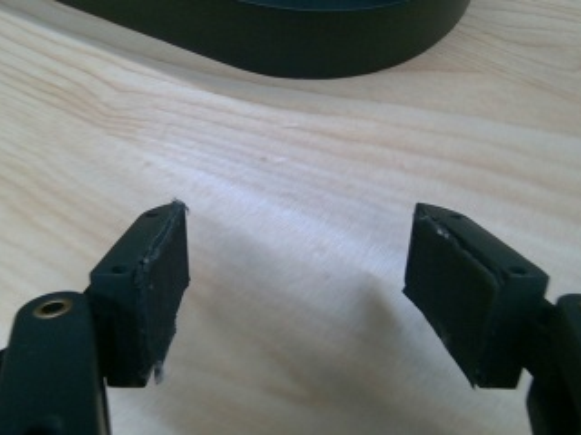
Tell me the distance between the surface at (167, 66) and the surface at (49, 276). Give it in cm. Somewhere around 9.0cm.
What's the camera's distance to the surface at (216, 95), in cm? Estimated at 14.7cm.
How far back from the lens is the surface at (186, 58), in cm? I'd say 15.4cm.
How far does the surface at (549, 125) lie from the point of view of this shot, in cm? The surface at (549, 125) sits about 14.7cm away.
From the camera's viewpoint, is the surface at (167, 66) closer in than the surface at (49, 276)? Yes or no? No
How far back from the lens is the surface at (351, 73), in cm? Estimated at 15.1cm.
Range to the surface at (458, 91), in cm? That's 15.2cm.
What's the length of the vector from the surface at (216, 95) to the surface at (186, 58), in cm? 2.3cm or so.
